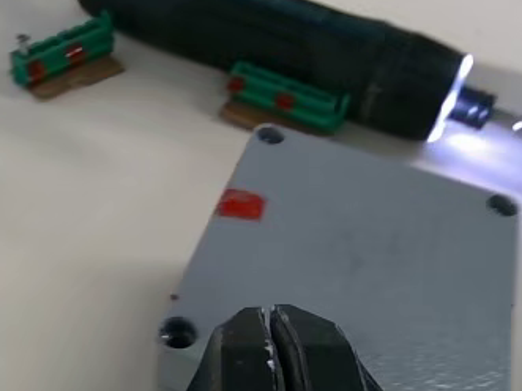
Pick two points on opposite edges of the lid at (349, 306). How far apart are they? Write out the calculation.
Actual size ≈ 7.0 cm
Edges: (186, 266), (512, 346)
Apparent size = √((512 - 186)² + (346 - 266)²) = 336 px
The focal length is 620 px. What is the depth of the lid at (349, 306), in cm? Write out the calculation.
Depth = focal length · actual size / apparent size = 620 · 7.0 / 336 = 12.9 cm
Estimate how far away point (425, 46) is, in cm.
23.8
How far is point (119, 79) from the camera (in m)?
0.273
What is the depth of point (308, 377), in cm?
7.0
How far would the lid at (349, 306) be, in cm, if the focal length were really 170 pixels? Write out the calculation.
Depth = focal length · actual size / apparent size = 170 · 7.0 / 336 = 3.5 cm
